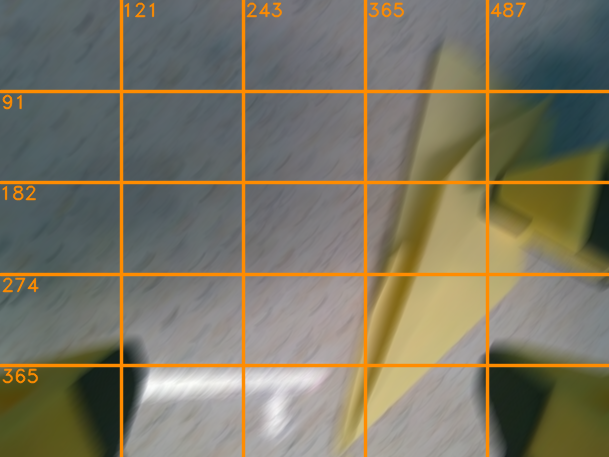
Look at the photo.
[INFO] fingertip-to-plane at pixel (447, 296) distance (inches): 5
